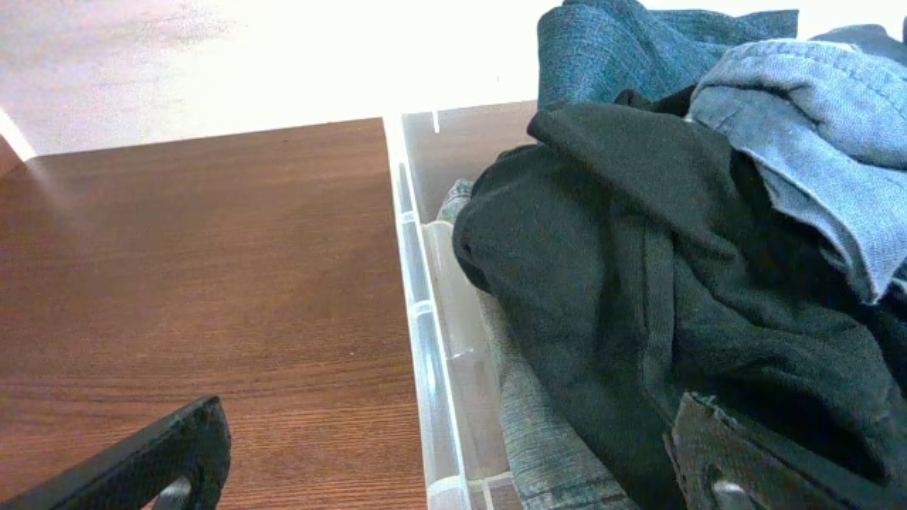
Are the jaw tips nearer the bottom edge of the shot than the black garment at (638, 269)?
yes
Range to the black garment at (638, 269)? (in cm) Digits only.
13.4
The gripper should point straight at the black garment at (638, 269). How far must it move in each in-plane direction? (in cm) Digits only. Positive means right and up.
5.4, 1.0
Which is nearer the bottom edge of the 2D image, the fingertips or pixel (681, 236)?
the fingertips
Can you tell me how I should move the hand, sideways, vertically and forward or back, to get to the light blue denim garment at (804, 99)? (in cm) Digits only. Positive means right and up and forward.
10.3, 5.5, 7.0
